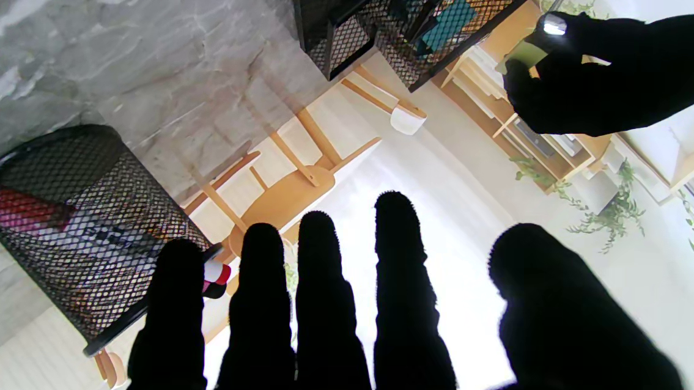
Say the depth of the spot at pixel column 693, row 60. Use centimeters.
21.4 cm
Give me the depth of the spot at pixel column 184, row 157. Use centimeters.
32.2 cm
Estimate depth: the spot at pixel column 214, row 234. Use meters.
0.467 m
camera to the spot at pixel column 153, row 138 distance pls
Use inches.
9.5 in
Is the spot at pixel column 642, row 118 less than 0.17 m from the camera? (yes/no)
no
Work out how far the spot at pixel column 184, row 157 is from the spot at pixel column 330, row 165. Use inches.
8.3 in
